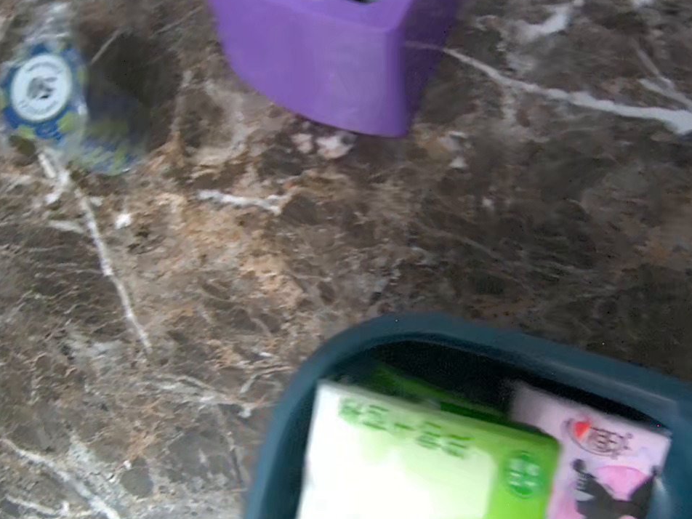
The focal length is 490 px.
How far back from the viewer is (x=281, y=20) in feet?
0.58

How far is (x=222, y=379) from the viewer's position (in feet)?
0.73

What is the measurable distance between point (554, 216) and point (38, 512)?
0.893 ft

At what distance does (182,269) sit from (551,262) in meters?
0.17

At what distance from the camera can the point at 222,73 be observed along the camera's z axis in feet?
0.80

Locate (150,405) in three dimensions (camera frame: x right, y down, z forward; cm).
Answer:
(-9.4, 6.5, 22.3)

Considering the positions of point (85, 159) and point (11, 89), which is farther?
point (85, 159)

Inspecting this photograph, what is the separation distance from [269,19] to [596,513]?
196mm

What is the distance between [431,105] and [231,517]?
0.20 metres

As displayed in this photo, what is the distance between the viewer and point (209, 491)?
21.5 centimetres

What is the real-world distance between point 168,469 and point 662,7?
291 millimetres

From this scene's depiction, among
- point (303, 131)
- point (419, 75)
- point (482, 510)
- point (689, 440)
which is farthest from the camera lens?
point (303, 131)

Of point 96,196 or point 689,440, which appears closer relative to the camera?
point 689,440

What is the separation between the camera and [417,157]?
22.8cm

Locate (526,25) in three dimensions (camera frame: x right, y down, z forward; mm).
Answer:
(80, -97, 233)

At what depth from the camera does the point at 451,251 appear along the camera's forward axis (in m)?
0.22

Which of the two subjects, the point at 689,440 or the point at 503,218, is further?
the point at 503,218

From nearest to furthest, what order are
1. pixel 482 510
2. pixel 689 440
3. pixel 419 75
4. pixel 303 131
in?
pixel 482 510 → pixel 689 440 → pixel 419 75 → pixel 303 131

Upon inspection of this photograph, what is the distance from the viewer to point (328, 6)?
0.552 feet

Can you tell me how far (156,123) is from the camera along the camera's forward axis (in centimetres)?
24.3

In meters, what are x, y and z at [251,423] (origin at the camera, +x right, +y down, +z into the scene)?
(-0.044, 0.070, 0.218)

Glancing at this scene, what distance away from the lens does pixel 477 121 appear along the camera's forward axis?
8.99 inches

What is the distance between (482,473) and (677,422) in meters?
0.08
